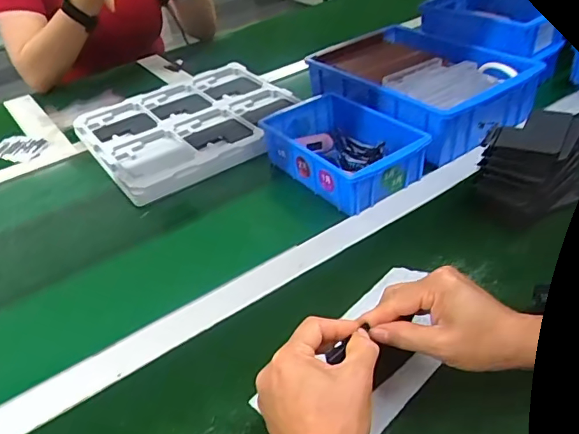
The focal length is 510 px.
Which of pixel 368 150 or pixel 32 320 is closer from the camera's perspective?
pixel 32 320

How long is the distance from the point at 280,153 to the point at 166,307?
256mm

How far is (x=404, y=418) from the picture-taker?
39.6cm

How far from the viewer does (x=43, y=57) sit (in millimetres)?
1013

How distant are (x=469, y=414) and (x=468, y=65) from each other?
0.569 metres

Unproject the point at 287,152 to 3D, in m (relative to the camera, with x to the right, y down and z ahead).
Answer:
(-0.003, -0.088, 0.691)

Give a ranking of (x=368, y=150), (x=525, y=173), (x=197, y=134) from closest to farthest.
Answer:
(x=525, y=173)
(x=368, y=150)
(x=197, y=134)

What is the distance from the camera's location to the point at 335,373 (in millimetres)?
339

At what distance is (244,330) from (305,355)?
15.8 cm

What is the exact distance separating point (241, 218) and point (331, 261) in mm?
177

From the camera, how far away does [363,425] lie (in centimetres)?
31.5

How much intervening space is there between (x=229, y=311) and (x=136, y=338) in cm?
9.2

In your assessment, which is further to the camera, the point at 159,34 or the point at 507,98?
the point at 159,34

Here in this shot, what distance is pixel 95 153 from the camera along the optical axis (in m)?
0.789

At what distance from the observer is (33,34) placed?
983 mm

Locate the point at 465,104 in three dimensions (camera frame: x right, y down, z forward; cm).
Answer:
(22.8, -14.5, 65.9)

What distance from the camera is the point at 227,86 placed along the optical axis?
97.6 centimetres

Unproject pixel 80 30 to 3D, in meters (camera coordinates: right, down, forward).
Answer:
(-0.412, -0.367, 1.002)

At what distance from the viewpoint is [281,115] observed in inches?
29.71

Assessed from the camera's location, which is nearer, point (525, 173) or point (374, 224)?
point (525, 173)

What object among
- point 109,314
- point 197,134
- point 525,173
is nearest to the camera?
point 525,173

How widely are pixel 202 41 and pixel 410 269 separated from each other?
3.242 feet

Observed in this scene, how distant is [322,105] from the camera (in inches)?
31.29
